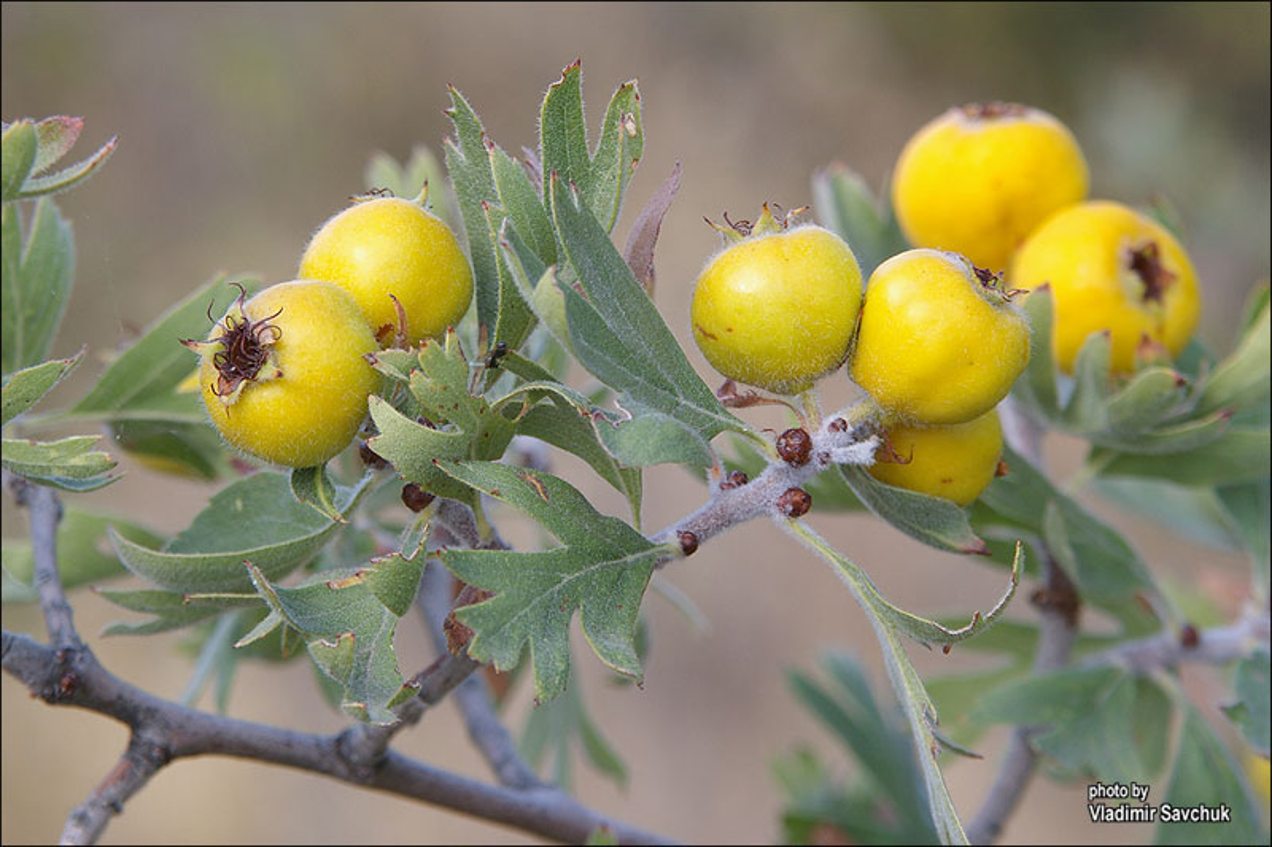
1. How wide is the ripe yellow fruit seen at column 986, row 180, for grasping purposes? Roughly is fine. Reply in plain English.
It measures about 18 mm.
